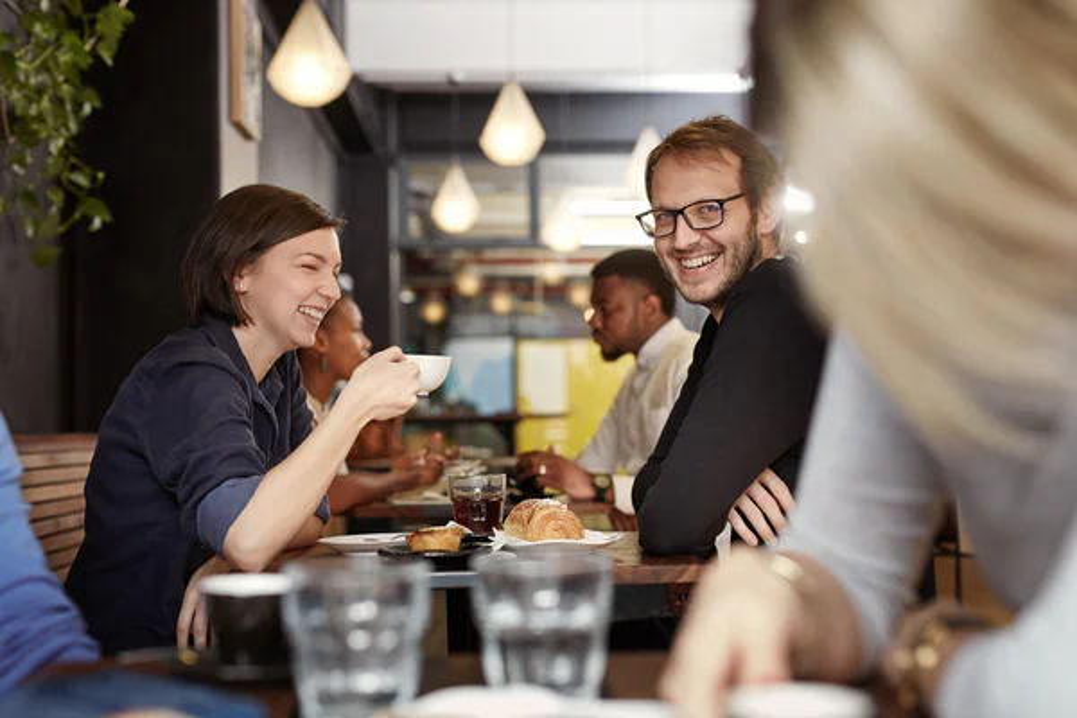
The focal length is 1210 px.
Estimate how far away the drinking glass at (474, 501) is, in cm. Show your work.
Edge pixels: (478, 474), (478, 536)
Actual span ≈ 13.3 cm
Span in pixels = 536 − 474 = 62 px
Depth = focal length × actual span ÷ span in pixels = 1210 × 13.3 ÷ 62 = 259.6 cm
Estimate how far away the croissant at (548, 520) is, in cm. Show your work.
Edge pixels: (502, 528), (584, 528)
Actual span ≈ 16.4 cm
Span in pixels = 584 − 502 = 82 px
Depth = focal length × actual span ÷ span in pixels = 1210 × 16.4 ÷ 82 = 242.0 cm
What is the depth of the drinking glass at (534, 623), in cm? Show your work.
Edge pixels: (566, 550), (566, 696)
Actual span ≈ 11.4 cm
Span in pixels = 696 − 550 = 146 px
Depth = focal length × actual span ÷ span in pixels = 1210 × 11.4 ÷ 146 = 94.5 cm
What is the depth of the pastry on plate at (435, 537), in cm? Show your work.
Edge pixels: (406, 539), (463, 537)
Actual span ≈ 10.4 cm
Span in pixels = √((463 − 406)² + (539 − 537)²) = 57 px
Depth = focal length × actual span ÷ span in pixels = 1210 × 10.4 ÷ 57 = 220.8 cm
